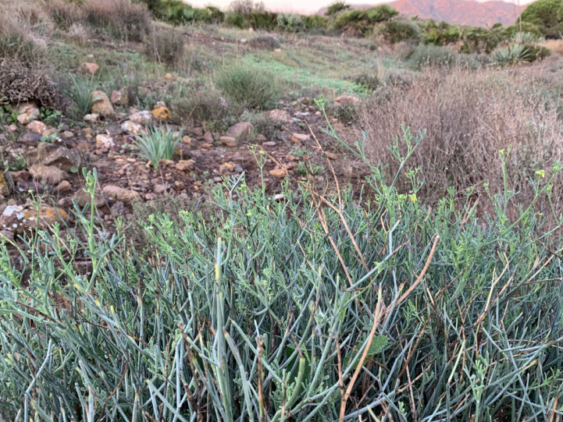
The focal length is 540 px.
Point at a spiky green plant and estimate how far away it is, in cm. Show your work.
Position in the image: (157, 144)
Edge pixels: (138, 148), (181, 137)
Size in the image = √((181 - 138)² + (148 - 137)²) = 44 px
True size ≈ 28.3 cm
Depth = focal length × true size / size in the image = 540 × 28.3 / 44 = 347.3 cm
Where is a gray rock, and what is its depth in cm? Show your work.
Position in the image: (53, 157)
Edge pixels: (26, 154), (80, 159)
Size in the image = √((80 - 26)² + (159 - 154)²) = 54 px
True size ≈ 33.0 cm
Depth = focal length × true size / size in the image = 540 × 33.0 / 54 = 330.0 cm
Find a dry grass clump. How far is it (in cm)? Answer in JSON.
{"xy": [480, 133], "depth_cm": 306.4}
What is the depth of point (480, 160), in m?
2.983
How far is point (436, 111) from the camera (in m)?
3.457
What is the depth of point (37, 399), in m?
1.289
